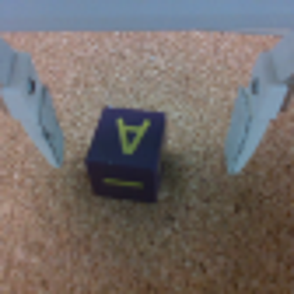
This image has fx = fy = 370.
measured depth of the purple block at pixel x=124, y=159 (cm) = 16.9
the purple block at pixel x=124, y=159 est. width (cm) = 3.3
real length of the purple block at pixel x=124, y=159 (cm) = 4.6
